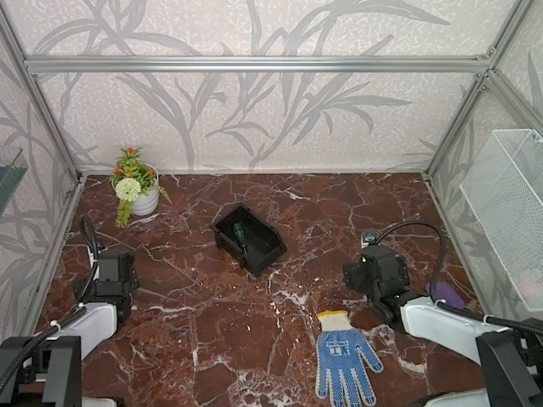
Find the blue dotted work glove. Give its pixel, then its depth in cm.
(342, 351), 86.3 cm
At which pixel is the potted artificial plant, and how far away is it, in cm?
(134, 182), 99.0 cm
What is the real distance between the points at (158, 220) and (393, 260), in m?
0.670
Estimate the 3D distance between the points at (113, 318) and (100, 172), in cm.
73.2
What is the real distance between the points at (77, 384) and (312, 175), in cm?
94.9
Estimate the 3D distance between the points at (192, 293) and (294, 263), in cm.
28.4
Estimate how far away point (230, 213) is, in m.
1.048
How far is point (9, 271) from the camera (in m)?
0.935
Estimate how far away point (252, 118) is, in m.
1.125
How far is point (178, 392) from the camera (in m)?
0.815
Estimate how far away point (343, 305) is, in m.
0.948
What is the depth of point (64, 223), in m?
1.155
